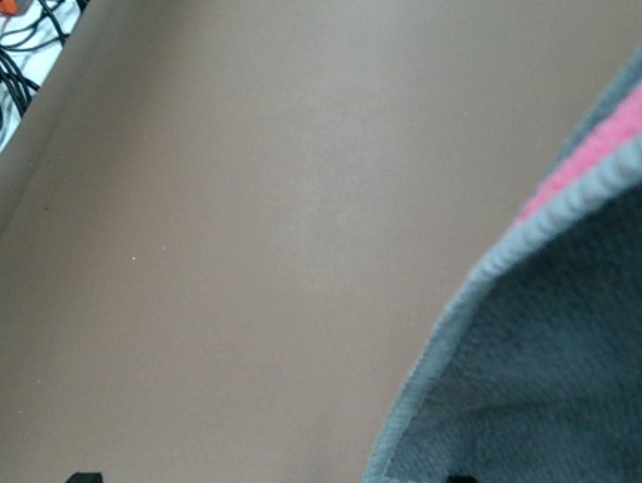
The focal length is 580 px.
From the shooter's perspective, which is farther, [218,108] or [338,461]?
[218,108]

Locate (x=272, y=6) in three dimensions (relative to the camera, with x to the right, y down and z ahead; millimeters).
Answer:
(-50, -240, 604)

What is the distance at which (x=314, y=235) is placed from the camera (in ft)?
1.389

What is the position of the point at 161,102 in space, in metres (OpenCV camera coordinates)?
(-0.145, -0.126, 0.531)

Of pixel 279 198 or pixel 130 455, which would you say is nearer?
pixel 130 455

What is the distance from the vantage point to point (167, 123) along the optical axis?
513 millimetres

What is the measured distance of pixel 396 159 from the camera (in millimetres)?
461

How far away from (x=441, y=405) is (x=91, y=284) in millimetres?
324

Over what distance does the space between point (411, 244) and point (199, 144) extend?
20.4cm

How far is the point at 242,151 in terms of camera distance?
48.2 cm

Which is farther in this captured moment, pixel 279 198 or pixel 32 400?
pixel 279 198

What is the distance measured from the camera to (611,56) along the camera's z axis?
20.00 inches

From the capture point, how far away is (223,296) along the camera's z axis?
15.73 inches

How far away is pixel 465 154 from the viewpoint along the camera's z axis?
0.457 m

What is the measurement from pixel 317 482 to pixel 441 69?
14.44 inches

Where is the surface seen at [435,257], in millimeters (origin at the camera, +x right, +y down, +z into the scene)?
(79, 12, 402)

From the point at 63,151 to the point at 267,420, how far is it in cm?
31.3

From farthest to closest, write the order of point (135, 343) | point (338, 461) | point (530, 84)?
point (530, 84), point (135, 343), point (338, 461)

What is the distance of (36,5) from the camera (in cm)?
66.7

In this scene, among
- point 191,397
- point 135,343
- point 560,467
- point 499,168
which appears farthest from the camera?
point 499,168

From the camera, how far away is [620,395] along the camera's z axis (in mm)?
165

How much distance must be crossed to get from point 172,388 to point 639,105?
327 mm

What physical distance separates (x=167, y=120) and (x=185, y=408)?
272 mm
